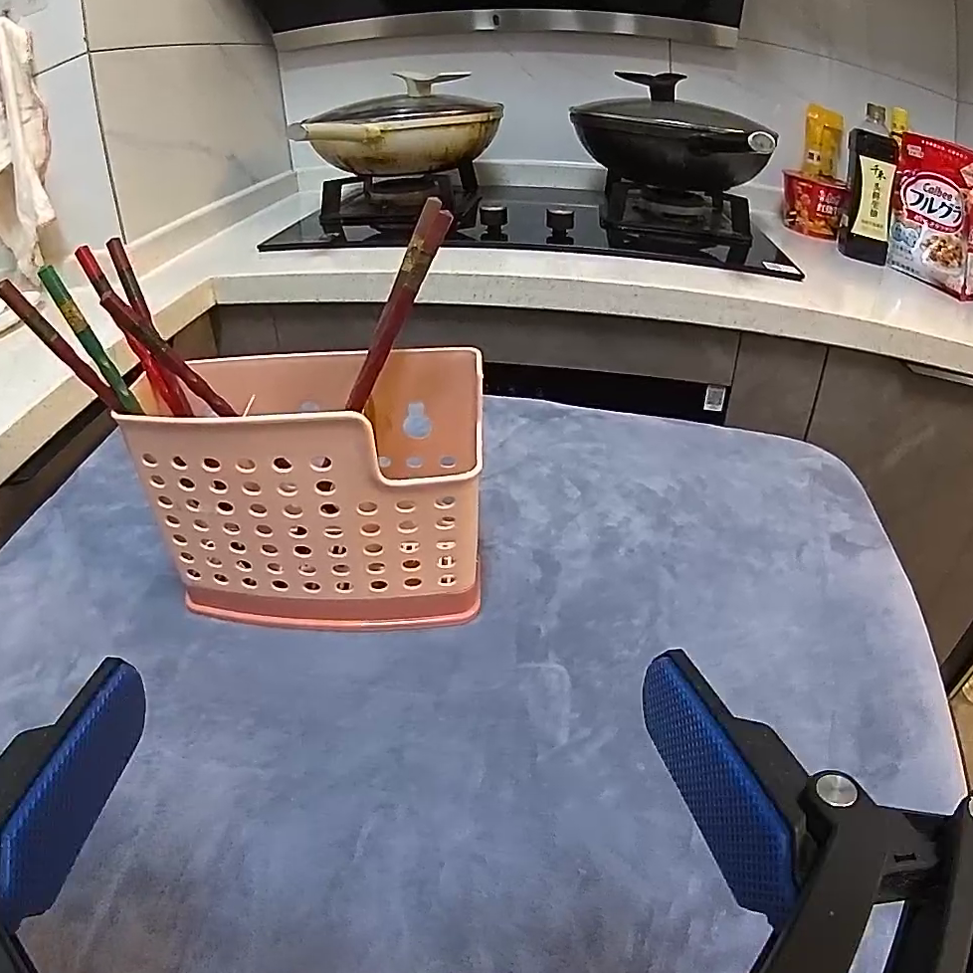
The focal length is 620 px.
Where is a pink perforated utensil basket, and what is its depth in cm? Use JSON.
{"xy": [295, 516], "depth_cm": 30.7}
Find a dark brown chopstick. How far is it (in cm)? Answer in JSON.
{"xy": [8, 291], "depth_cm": 22.6}
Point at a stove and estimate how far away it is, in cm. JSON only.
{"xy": [628, 220], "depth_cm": 79.6}
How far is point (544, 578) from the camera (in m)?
0.37
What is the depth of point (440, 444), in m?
0.34
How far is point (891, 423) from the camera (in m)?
0.60
